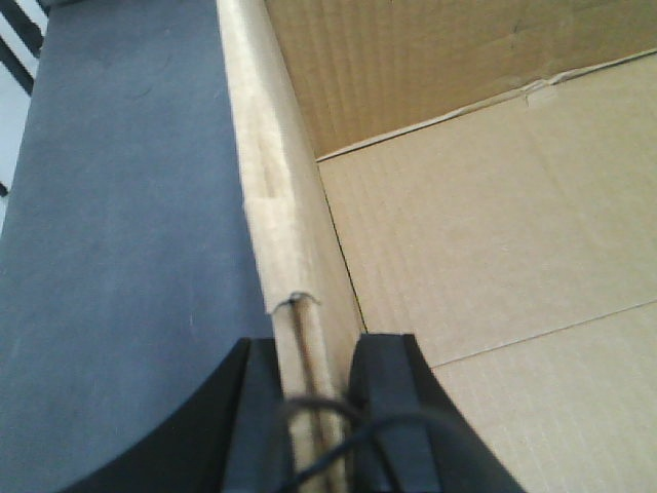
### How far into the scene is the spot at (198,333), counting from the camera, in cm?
The depth is 50.5 cm.

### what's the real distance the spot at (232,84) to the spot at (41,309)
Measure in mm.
Around 533 mm.

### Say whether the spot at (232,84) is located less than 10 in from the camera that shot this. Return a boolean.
true

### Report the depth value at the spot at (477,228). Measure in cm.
30.3 cm.

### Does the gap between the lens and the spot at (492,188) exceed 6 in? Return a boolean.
true

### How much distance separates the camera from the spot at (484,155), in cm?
Maybe 32.0 cm.

